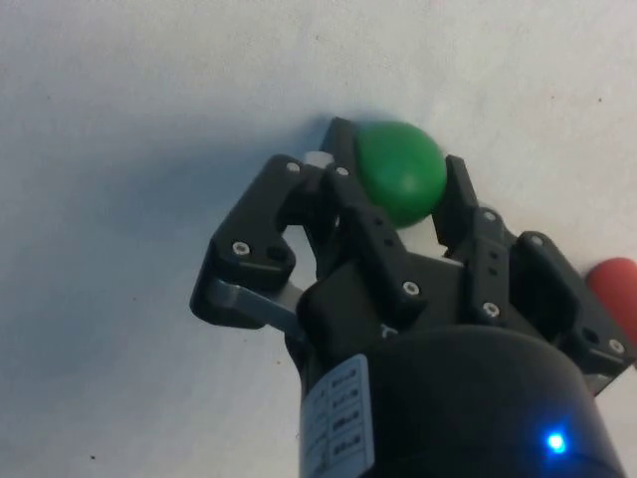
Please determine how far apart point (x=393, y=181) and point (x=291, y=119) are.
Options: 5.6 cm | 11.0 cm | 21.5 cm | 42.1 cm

5.6 cm

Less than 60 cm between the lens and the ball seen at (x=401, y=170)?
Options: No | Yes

Yes

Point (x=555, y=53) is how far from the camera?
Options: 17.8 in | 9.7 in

9.7 in

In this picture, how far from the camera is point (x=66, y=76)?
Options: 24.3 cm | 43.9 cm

24.3 cm

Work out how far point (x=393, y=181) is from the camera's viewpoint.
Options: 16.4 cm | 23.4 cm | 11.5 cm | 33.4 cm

23.4 cm

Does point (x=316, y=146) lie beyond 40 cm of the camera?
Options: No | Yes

No

